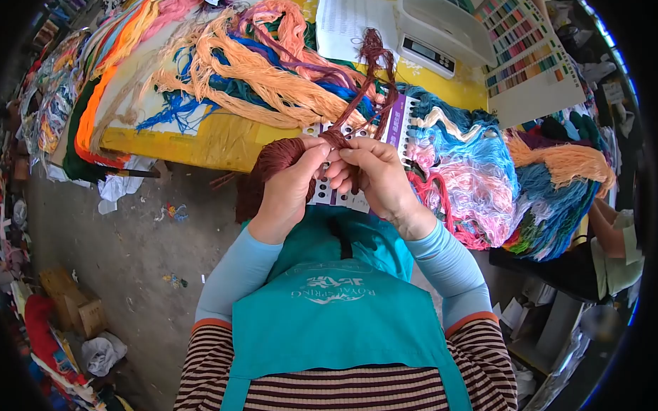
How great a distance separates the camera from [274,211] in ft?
0.828

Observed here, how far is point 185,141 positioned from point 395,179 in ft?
1.288

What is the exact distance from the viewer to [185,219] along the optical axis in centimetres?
98.7

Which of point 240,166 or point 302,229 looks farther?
point 302,229

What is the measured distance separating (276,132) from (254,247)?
22.0 cm

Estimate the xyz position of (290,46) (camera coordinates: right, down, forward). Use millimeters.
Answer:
(-75, -330, 359)

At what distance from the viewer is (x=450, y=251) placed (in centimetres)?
28.6

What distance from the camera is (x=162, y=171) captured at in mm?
909

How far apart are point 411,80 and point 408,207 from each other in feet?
1.100

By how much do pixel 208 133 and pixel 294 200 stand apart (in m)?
0.261

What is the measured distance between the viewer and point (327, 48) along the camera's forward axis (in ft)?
1.267

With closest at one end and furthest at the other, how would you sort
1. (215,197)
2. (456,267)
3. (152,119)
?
(456,267), (152,119), (215,197)

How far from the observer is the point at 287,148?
0.816 ft

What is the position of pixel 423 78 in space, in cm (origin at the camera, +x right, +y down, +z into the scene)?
(22.7, -29.6, 41.6)

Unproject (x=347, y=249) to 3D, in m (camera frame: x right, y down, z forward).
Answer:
(0.039, 0.091, 0.438)

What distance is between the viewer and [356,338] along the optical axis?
0.191 m

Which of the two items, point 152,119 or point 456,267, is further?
point 152,119

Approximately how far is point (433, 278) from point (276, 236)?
25.2 centimetres

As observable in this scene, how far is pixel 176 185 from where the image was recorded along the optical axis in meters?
0.971

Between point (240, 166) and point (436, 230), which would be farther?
point (240, 166)

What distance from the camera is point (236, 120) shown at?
37.3 centimetres

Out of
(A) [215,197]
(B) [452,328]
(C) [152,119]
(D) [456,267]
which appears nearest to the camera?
(B) [452,328]

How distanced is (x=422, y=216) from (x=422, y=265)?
96 mm
